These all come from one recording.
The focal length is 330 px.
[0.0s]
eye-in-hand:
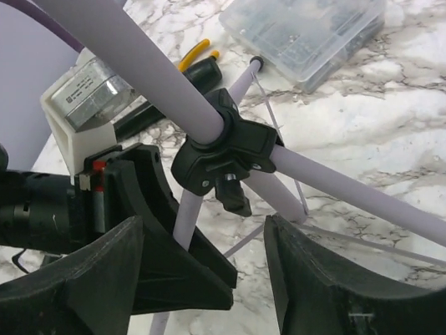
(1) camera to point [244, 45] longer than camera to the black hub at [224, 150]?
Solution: Yes.
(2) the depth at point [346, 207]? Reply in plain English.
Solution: I'd say 340 millimeters.
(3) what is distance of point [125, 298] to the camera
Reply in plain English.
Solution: Estimated at 120 millimeters.
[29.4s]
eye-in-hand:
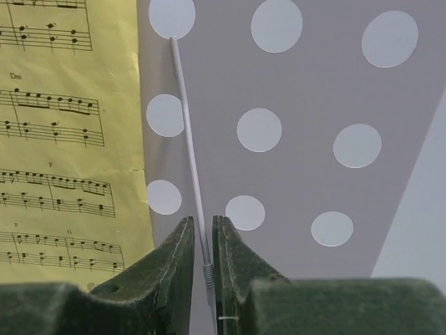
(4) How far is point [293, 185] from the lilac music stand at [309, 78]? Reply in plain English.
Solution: Around 48 millimeters.
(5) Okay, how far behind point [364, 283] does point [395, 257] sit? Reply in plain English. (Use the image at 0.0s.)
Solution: Roughly 228 millimeters farther from the camera.
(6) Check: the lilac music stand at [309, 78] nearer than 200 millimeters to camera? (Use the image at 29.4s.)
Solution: Yes.
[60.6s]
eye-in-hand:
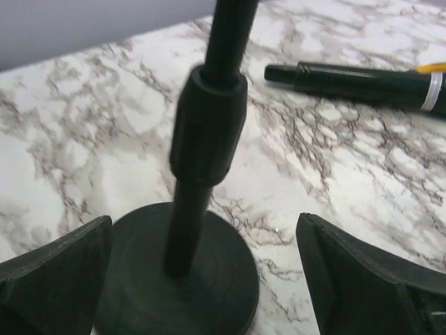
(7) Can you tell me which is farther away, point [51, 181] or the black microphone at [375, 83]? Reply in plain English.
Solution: The black microphone at [375, 83] is the farther one.
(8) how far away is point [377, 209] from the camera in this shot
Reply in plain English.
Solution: That's 260 millimeters.
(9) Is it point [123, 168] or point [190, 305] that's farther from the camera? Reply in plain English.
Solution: Point [123, 168] is the farther one.
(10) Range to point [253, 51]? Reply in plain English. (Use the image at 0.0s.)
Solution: Roughly 501 millimeters from the viewpoint.
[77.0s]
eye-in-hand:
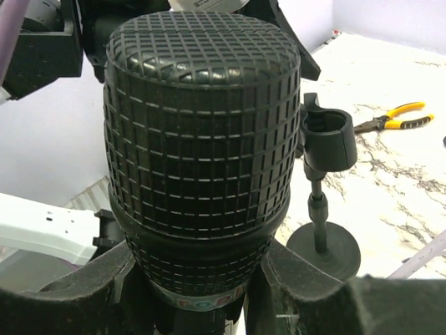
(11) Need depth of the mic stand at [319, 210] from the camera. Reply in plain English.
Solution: It's about 403 millimeters away.
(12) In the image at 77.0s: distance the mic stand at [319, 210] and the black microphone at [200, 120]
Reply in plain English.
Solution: They're about 380 millimeters apart.
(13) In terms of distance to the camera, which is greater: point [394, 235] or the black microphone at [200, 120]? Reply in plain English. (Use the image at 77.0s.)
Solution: My answer is point [394, 235].
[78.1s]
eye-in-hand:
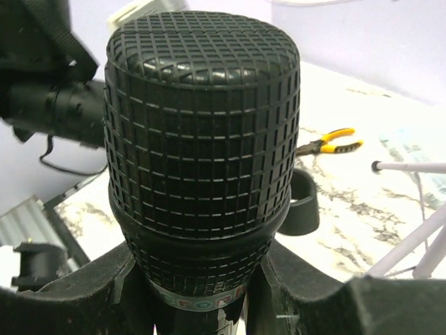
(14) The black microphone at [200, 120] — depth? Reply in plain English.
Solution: That's 49 millimeters.
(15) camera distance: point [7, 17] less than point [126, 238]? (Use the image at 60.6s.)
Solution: No.
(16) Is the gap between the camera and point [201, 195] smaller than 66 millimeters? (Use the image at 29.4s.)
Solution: No.
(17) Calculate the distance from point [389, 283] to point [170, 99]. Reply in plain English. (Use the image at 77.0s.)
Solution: About 36 millimeters, straight-line.
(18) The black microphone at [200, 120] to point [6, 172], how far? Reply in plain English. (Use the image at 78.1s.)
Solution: 706 millimeters or so.
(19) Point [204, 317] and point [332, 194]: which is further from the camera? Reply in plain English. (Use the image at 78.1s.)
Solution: Probably point [332, 194].
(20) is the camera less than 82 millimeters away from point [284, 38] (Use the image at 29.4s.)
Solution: No.
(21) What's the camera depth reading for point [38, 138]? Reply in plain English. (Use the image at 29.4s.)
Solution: 161 millimeters.
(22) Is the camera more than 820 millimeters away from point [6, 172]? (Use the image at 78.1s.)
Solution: No.
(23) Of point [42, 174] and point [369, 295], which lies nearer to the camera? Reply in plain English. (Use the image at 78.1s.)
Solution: Point [369, 295] is nearer.
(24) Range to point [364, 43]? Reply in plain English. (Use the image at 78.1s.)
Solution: It's about 754 millimeters away.
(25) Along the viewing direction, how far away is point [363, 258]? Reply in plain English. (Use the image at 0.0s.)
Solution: Looks like 313 millimeters.
